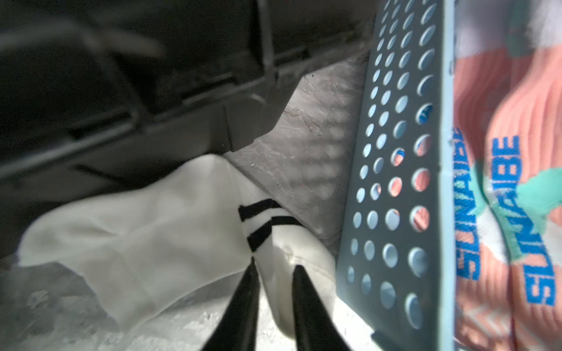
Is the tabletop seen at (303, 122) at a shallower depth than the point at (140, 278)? No.
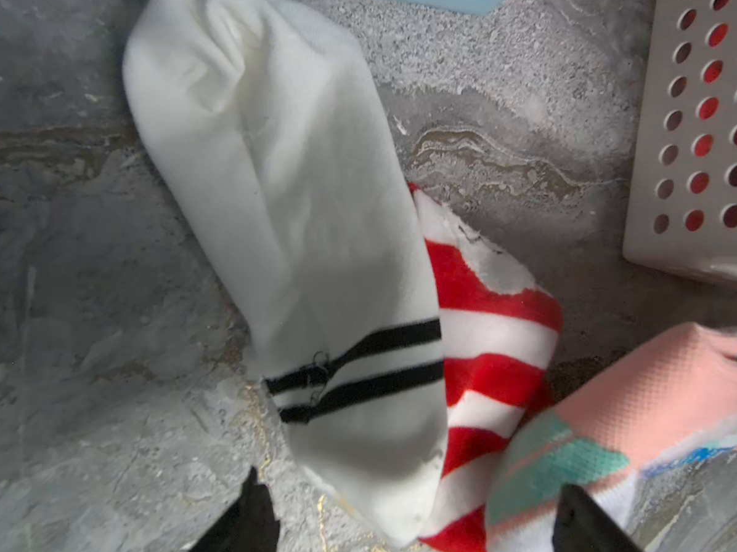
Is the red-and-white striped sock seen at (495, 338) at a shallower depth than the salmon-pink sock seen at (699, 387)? No.
